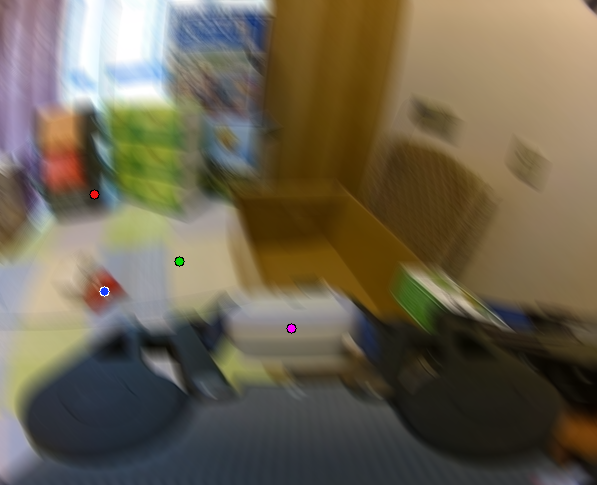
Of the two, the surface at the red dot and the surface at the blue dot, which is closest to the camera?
The surface at the blue dot is in front.
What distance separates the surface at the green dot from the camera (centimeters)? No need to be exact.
The surface at the green dot sits about 48 centimetres away.
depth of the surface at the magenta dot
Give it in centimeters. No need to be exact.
Depth: 11 centimetres.
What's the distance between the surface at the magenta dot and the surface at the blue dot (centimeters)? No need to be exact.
My estimate is 39 centimetres.
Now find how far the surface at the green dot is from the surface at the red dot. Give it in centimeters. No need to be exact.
Just about 31 centimetres.
